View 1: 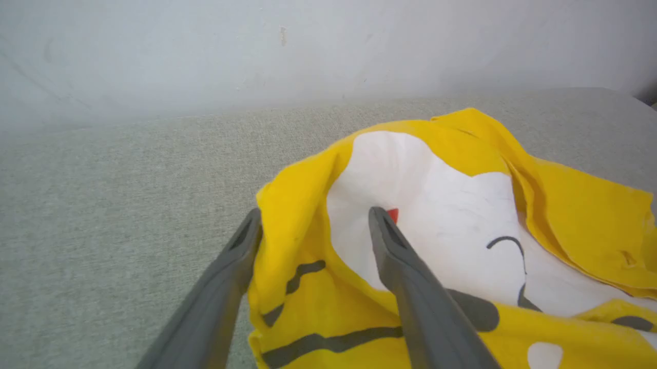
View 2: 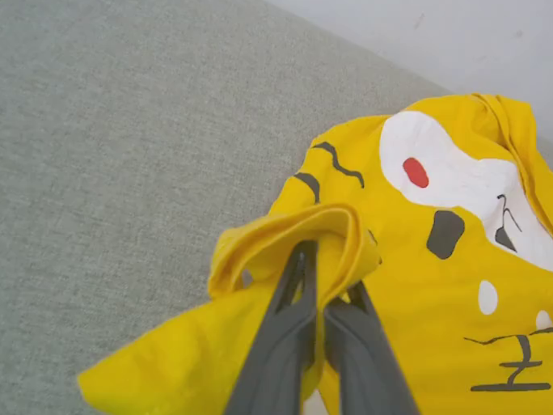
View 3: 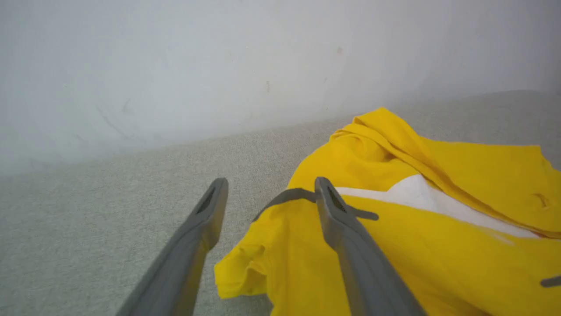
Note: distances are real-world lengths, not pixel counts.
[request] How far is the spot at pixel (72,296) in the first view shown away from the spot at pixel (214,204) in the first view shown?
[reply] 8.0 cm
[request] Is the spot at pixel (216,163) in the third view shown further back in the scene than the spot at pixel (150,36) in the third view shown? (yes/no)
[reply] no
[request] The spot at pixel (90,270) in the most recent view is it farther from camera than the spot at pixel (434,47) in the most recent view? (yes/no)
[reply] no
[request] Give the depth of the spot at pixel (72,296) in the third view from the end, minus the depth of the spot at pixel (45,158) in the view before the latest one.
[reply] -7.7 cm
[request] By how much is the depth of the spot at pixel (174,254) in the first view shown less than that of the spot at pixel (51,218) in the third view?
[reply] 4.0 cm
